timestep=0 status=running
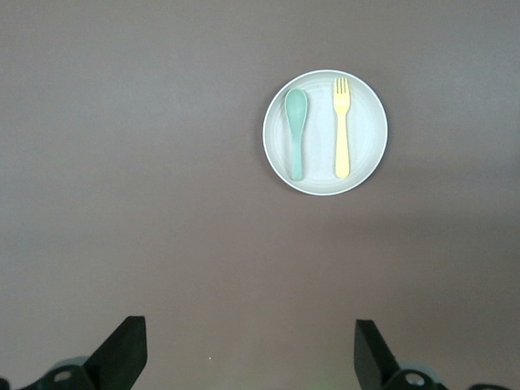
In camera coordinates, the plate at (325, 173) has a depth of 605 mm.
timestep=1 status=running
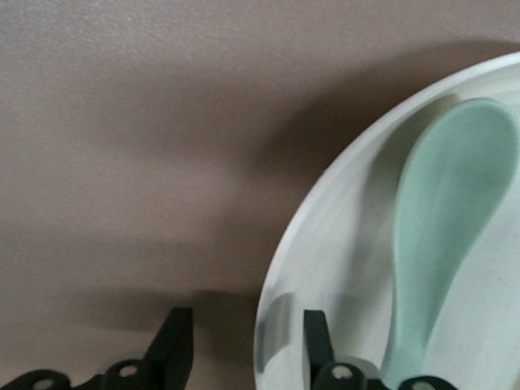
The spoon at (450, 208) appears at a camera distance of 154 mm.
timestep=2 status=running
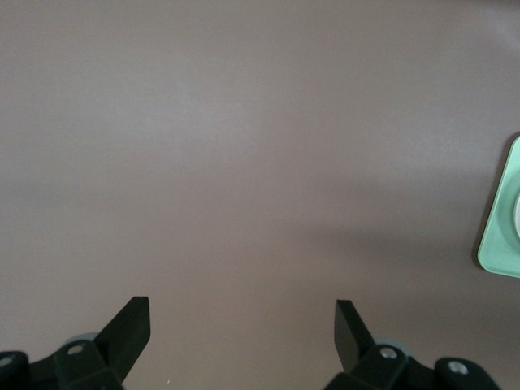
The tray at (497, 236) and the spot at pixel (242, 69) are 563 mm apart.
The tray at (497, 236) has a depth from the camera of 581 mm.
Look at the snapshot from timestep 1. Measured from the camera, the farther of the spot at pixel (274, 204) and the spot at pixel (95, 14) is the spot at pixel (274, 204).
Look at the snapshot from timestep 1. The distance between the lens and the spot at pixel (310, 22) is 148 mm.
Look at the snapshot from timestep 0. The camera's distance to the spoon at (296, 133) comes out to 582 mm.
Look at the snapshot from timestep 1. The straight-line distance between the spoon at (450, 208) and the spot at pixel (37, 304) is 150 mm.
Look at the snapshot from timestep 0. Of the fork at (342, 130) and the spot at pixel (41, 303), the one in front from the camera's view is the fork at (342, 130).
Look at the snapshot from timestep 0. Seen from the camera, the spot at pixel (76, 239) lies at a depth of 672 mm.
